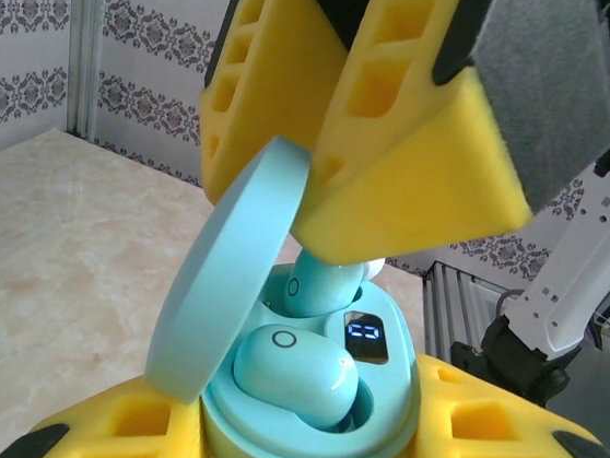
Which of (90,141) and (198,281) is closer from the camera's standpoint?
(198,281)

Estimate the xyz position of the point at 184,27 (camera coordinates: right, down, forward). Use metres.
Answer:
(-0.200, -0.332, 0.703)

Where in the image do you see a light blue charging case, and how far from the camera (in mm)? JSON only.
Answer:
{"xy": [400, 420], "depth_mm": 77}

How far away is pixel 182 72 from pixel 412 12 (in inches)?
29.46

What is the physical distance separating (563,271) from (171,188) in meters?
0.58

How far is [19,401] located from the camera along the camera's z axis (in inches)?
14.65

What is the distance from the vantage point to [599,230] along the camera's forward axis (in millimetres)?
362

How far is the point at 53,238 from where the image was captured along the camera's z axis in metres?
0.54

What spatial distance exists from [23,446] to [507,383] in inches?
20.09

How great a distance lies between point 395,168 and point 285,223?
1.8 cm

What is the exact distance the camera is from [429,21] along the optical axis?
2.44 inches

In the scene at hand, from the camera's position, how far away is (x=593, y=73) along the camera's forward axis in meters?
0.07

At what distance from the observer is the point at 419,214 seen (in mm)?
70

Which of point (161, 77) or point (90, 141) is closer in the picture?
point (161, 77)

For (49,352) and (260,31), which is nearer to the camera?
(260,31)

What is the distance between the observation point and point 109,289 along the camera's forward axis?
50.7cm

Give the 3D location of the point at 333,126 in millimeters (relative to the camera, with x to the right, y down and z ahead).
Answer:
(5, -17, 73)

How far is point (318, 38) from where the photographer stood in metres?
0.11
